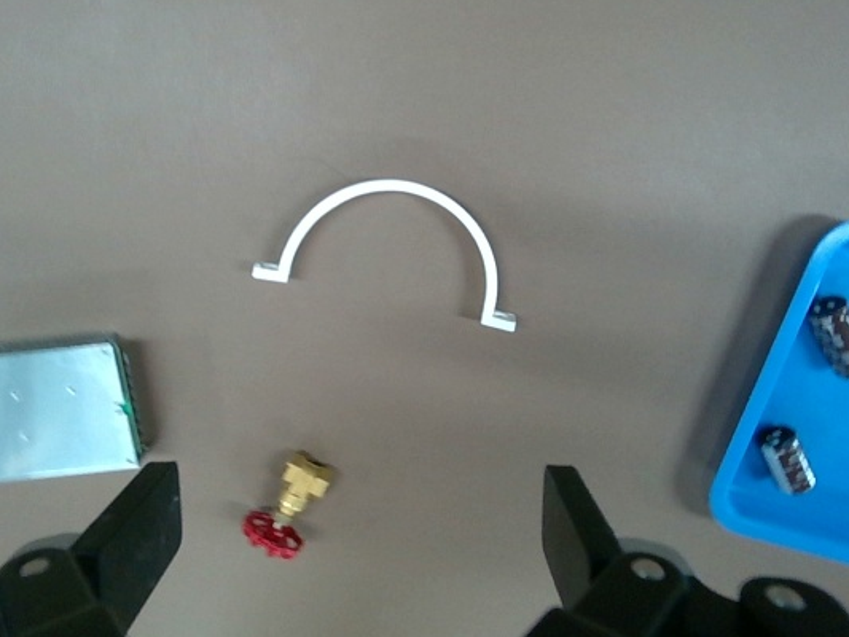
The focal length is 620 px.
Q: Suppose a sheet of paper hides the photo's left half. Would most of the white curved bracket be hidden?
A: yes
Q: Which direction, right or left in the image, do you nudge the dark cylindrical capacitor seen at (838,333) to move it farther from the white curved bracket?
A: right
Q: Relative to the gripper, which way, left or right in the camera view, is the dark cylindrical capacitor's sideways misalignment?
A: right
